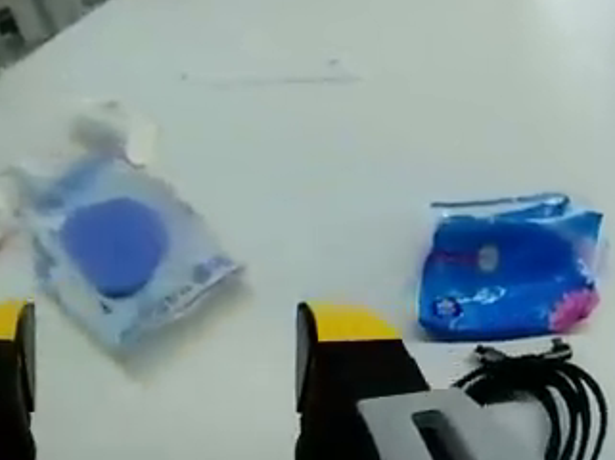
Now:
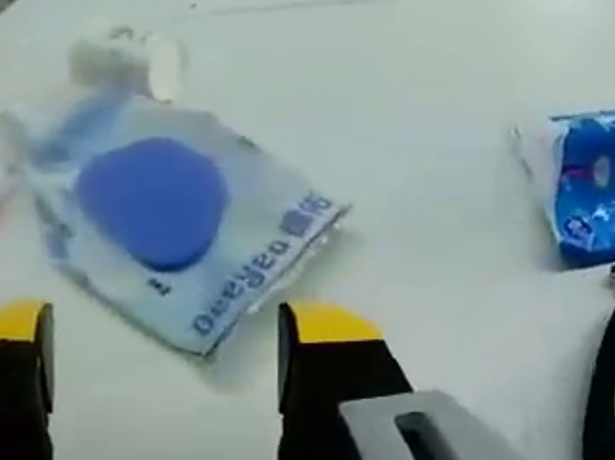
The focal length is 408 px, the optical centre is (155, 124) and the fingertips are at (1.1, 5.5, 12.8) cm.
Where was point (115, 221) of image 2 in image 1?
[86, 257]
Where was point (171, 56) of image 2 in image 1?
[148, 132]
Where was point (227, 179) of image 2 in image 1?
[169, 234]
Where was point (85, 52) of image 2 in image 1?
[81, 121]
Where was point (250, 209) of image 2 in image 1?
[177, 260]
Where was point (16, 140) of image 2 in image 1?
[21, 189]
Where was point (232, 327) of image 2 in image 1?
[138, 341]
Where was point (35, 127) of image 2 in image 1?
[37, 179]
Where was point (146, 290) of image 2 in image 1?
[97, 309]
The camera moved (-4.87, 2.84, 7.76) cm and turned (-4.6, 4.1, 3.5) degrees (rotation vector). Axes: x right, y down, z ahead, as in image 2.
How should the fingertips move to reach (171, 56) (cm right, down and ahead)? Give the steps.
Same point in image 1: (148, 132)
Lens distortion: small
Corrected for the turn = (148, 132) rotated by (4.6, -4.1, -3.5) degrees = (118, 100)
Parallax in x = 118 - 171 = -53 px
Pixels from centre = 118 - 155 = -37 px
Depth = (focal length × move right - pixels from centre × move ahead) / parallax = (408 × (-4.87) - (-37) × 7.76) / (-53) = (-1986.96 - (-287.12)) / (-53) = -1699.84 / (-53) = 32.1 cm
Right of the camera = (x - centre x) × depth / focal length = (171 - 155) × 32.1 / 408 = 1.3 cm
Down from the camera = (y - centre y) × depth / focal length = (56 - 124) × 32.1 / 408 = -5.4 cm
Offset = (right, down, depth) - fingertips = (1.3, -5.4, 32.1) - (1.1, 5.5, 12.8) = (0.2, -10.9, 19.3) cm
Between the fingers? no
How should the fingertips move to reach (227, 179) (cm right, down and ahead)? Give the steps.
Same point in image 1: (169, 234)
Lens distortion: small
Corrected for the turn = (169, 234) rotated by (4.6, -4.1, -3.5) degrees = (145, 199)
Parallax in x = 145 - 227 = -82 px
Pixels from centre = 145 - 155 = -10 px
Depth = (focal length × move right - pixels from centre × move ahead) / parallax = (408 × (-4.87) - (-10) × 7.76) / (-82) = (-1986.96 - (-77.6)) / (-82) = -1909.36 / (-82) = 23.3 cm
Right of the camera = (x - centre x) × depth / focal length = (227 - 155) × 23.3 / 408 = 4.1 cm
Down from the camera = (y - centre y) × depth / focal length = (179 - 124) × 23.3 / 408 = 3.1 cm
Offset = (right, down, depth) - fingertips = (4.1, 3.1, 23.3) - (1.1, 5.5, 12.8) = (3.0, -2.4, 10.5) cm
Between the fingers? no
